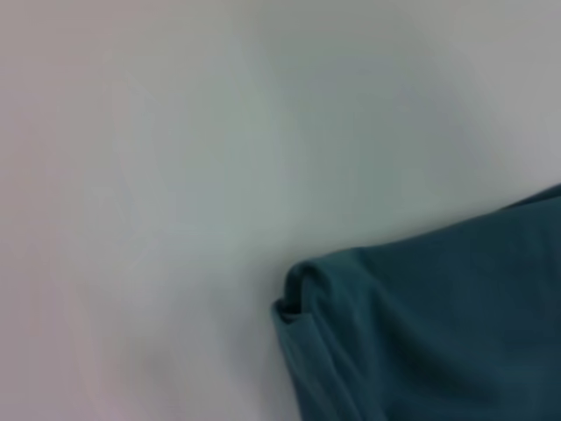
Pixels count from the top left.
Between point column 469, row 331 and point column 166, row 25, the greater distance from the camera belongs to point column 166, row 25.
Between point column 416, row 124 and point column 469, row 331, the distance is 12.3 cm.
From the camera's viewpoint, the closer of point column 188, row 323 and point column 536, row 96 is point column 188, row 323.
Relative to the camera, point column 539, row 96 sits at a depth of 34.2 cm.
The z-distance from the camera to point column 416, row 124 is 31.4 cm.
